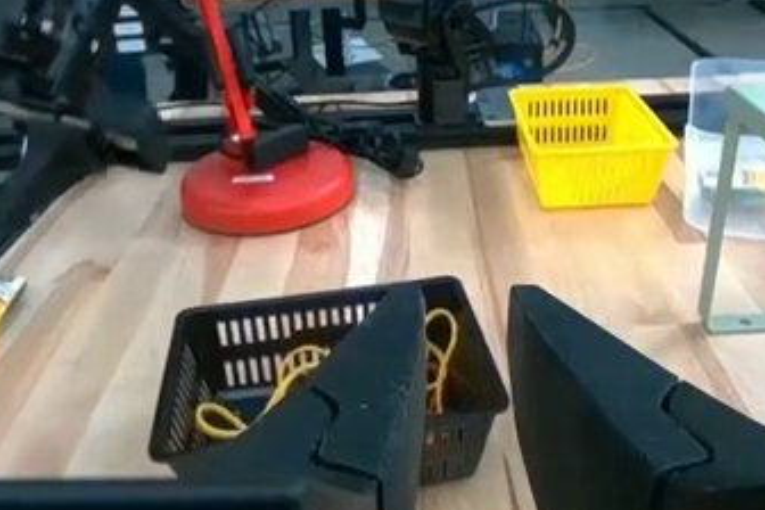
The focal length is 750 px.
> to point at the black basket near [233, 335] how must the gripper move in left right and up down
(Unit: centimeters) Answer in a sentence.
Shift 10.6 centimetres left and 15.4 centimetres down.
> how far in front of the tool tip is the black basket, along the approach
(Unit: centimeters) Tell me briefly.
Still 25.7 centimetres.
